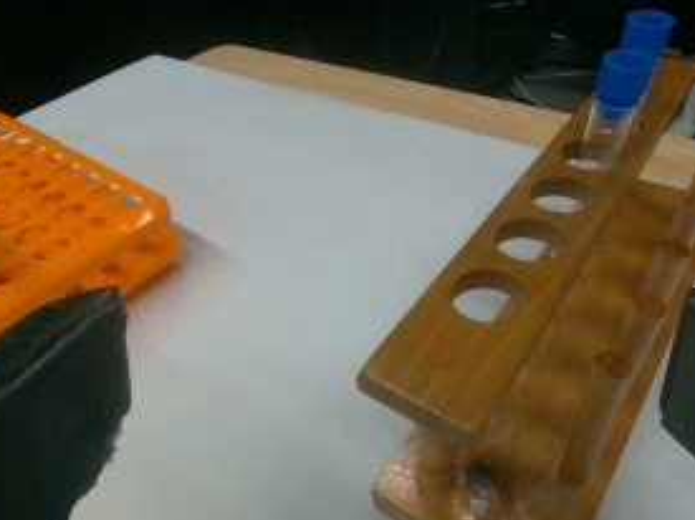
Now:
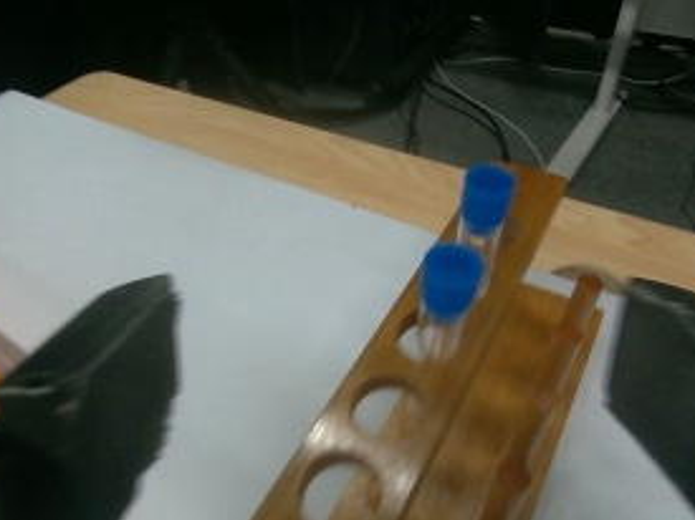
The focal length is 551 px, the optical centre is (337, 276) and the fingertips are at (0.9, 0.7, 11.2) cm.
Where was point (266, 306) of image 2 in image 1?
[401, 201]
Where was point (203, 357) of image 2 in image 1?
[348, 235]
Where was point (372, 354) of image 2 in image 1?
[541, 165]
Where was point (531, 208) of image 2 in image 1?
[669, 81]
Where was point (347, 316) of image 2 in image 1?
[477, 211]
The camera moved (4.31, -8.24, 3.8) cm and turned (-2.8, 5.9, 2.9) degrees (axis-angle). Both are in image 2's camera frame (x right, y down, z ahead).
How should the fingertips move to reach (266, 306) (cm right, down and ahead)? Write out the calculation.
Match in image 1: (401, 201)
Lens distortion: small
Corrected for the turn = (401, 201) rotated by (2.8, -5.9, -2.9) degrees = (340, 172)
Disparity in y = 172 - 306 = -134 px
Pixels from centre = 172 - 276 = -104 px
Depth = (focal length × move down - pixels from centre × move ahead) / disparity = (551 × (-8.24) - (-104) × 3.8) / (-134) = (-4540.24 - (-395.2)) / (-134) = -4145.04 / (-134) = 30.9 cm
Right of the camera = (x - centre x) × depth / focal length = (266 - 337) × 30.9 / 551 = -4.0 cm
Down from the camera = (y - centre y) × depth / focal length = (306 - 276) × 30.9 / 551 = 1.7 cm
Offset = (right, down, depth) - fingertips = (-4.0, 1.7, 30.9) - (0.9, 0.7, 11.2) = (-4.9, 1.0, 19.7) cm
Between the fingers? no
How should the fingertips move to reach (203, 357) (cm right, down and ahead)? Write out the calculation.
Match in image 1: (348, 235)
Lens distortion: small
Corrected for the turn = (348, 235) rotated by (2.8, -5.9, -2.9) degrees = (288, 209)
Disparity in y = 209 - 357 = -148 px
Pixels from centre = 209 - 276 = -67 px
Depth = (focal length × move down - pixels from centre × move ahead) / disparity = (551 × (-8.24) - (-67) × 3.8) / (-148) = (-4540.24 - (-254.6)) / (-148) = -4285.64 / (-148) = 29.0 cm
Right of the camera = (x - centre x) × depth / focal length = (203 - 337) × 29.0 / 551 = -7.1 cm
Down from the camera = (y - centre y) × depth / focal length = (357 - 276) × 29.0 / 551 = 4.3 cm
Offset = (right, down, depth) - fingertips = (-7.1, 4.3, 29.0) - (0.9, 0.7, 11.2) = (-8.0, 3.6, 17.8) cm
Between the fingers? no
